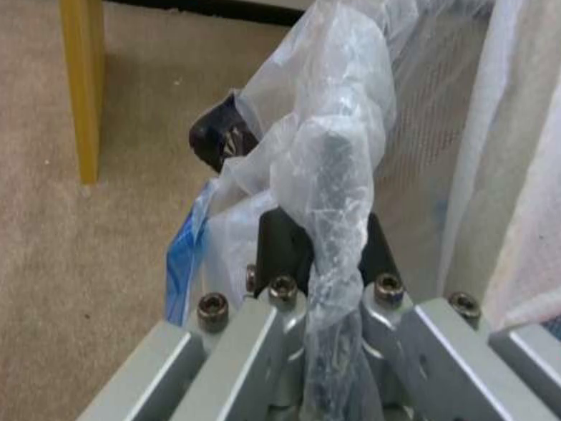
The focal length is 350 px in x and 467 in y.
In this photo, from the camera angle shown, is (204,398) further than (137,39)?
No

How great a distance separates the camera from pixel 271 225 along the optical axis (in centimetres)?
12.6

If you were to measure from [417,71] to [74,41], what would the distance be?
1.679ft

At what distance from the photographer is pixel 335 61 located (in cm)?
12.3

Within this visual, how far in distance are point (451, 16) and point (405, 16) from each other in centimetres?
2.2

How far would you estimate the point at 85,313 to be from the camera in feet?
1.588

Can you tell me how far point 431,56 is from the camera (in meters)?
0.148

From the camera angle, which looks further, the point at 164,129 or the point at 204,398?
the point at 164,129

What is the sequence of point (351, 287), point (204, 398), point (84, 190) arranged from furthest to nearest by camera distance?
point (84, 190) > point (351, 287) > point (204, 398)

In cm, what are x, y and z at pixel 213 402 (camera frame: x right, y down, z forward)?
(-1.3, 2.8, 6.7)

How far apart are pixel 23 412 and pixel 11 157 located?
0.371 meters

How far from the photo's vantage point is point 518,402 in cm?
6.5

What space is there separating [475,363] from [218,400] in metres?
0.053

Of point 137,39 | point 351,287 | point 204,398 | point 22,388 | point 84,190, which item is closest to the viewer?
point 204,398

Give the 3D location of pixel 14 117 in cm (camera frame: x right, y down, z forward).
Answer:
(-51.8, -13.7, 67.4)

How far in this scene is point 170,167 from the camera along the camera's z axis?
0.681 meters

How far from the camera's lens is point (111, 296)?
502mm

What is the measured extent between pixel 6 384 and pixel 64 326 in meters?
0.077

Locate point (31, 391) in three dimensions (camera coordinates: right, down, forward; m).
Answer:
(-0.306, 0.167, 0.427)

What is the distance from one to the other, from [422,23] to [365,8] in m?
0.027

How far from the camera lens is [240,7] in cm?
116.8

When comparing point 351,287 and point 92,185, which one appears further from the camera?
point 92,185

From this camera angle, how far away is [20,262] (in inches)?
20.31
